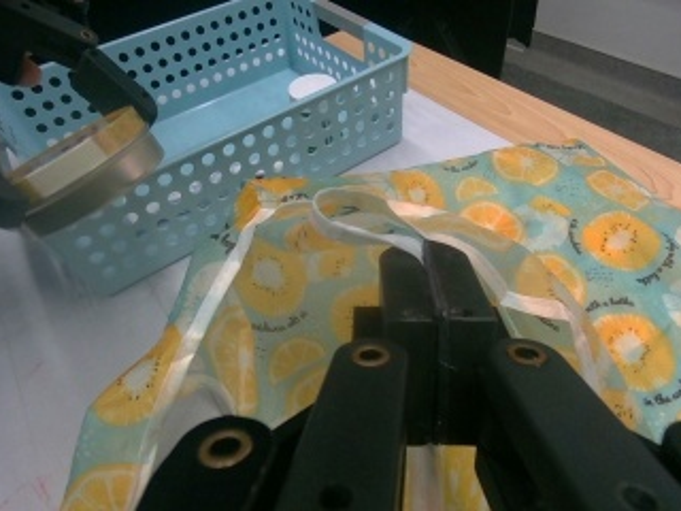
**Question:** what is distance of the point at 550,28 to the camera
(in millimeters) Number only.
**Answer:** 1669

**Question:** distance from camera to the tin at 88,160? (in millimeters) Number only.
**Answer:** 185

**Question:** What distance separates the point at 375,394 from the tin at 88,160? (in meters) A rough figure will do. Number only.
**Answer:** 0.17

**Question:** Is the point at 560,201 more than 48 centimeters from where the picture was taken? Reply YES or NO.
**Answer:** NO

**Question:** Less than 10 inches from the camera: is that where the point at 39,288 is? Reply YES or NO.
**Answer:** NO

